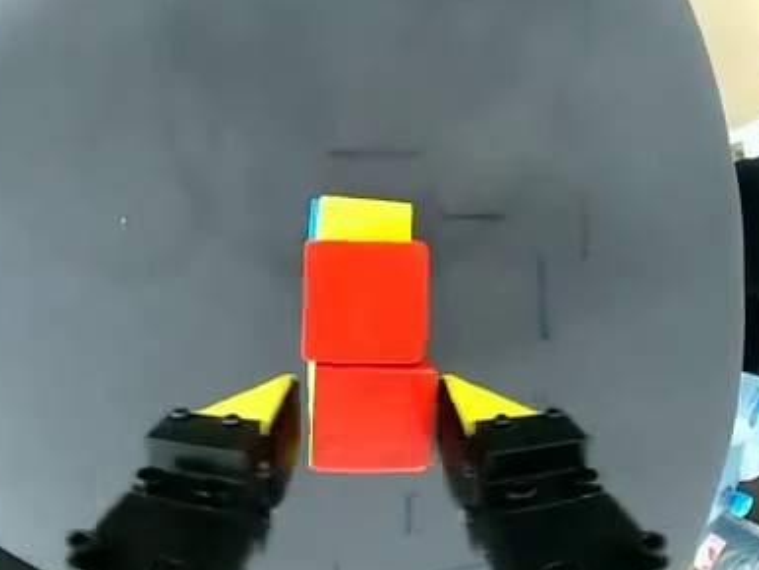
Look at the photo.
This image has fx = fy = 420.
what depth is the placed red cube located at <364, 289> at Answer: approximately 3.9 in
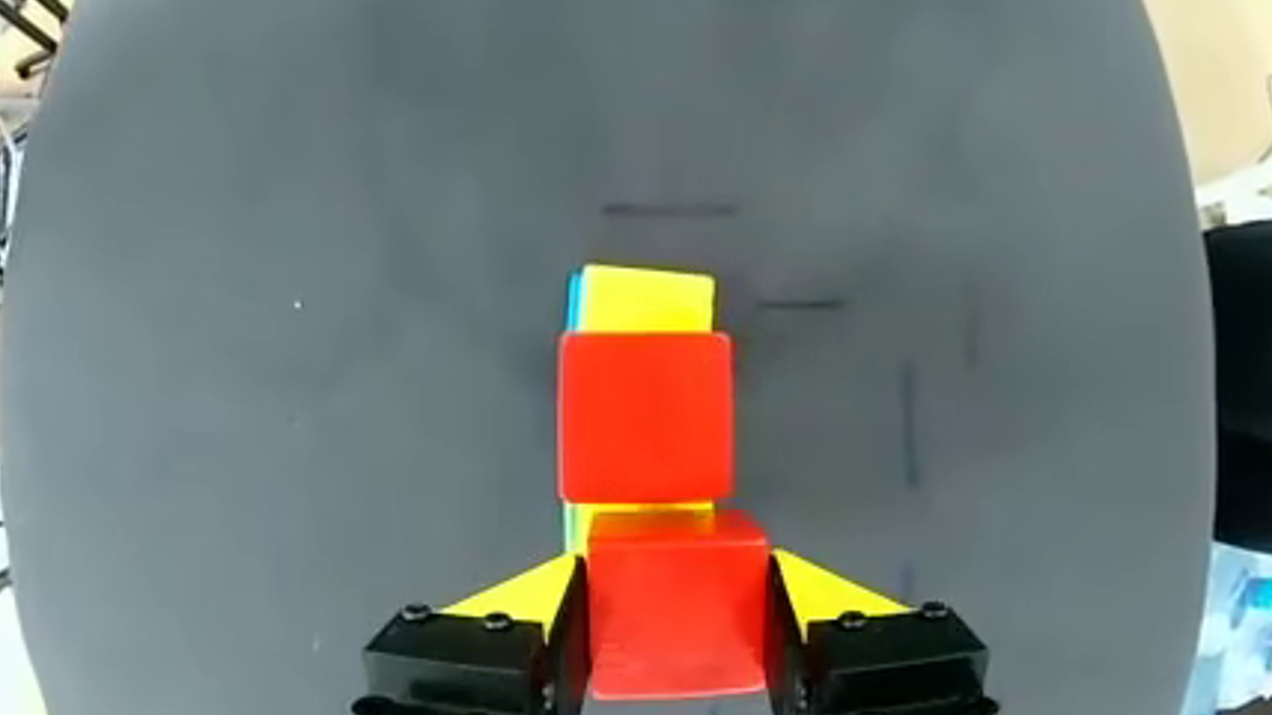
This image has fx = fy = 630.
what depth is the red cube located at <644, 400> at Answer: approximately 4.3 in
